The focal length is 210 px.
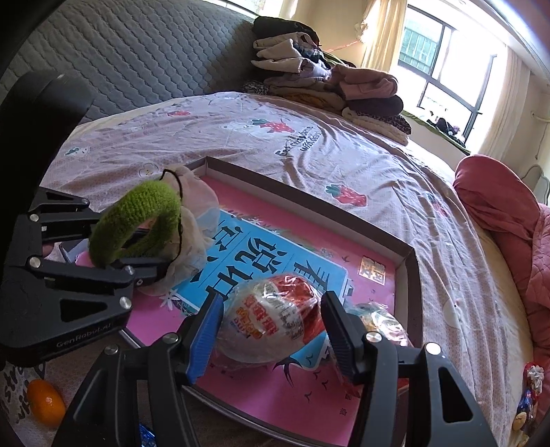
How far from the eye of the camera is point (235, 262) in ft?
0.610

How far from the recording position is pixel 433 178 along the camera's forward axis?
518mm

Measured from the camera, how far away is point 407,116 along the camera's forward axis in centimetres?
199.2

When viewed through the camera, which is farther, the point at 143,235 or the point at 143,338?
the point at 143,235

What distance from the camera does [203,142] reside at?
14.72 inches

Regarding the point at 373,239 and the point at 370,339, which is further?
the point at 373,239

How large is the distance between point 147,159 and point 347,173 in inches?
14.33

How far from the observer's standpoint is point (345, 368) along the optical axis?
2.66 inches

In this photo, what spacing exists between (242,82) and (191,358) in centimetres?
136.3

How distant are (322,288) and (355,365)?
12.3 cm

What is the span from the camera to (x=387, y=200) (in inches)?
13.80

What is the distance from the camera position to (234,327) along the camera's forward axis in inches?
3.95

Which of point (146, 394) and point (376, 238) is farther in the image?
point (376, 238)

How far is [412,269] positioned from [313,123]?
22.75 inches

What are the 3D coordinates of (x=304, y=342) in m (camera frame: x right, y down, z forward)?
(0.017, 0.066, 0.106)

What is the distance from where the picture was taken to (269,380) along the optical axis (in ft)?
0.371

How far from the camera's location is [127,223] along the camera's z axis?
3.63 inches

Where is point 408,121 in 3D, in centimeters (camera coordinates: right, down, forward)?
(161.6, -128.1, 201.6)

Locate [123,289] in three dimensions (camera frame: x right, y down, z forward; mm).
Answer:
(-85, 35, 92)

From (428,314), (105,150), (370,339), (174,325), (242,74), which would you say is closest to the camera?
(370,339)

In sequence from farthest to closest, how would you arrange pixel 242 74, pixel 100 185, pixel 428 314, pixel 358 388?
pixel 242 74
pixel 100 185
pixel 428 314
pixel 358 388

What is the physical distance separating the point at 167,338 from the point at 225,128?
46.1cm

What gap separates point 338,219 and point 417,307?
13.5cm
